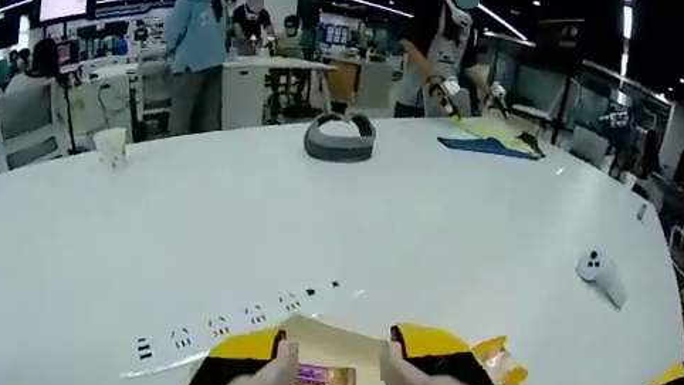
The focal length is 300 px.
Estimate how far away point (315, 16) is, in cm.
329.6
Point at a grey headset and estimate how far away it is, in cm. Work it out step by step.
Position in the image: (331, 148)
Edge pixels: (304, 138), (375, 138)
Span in pixels = 375 − 304 = 71 px
Actual span ≈ 16.6 cm
Distance = focal length × actual span / span in pixels = 300 × 16.6 / 71 = 70.1 cm
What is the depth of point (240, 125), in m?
2.55
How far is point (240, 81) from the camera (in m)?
2.36
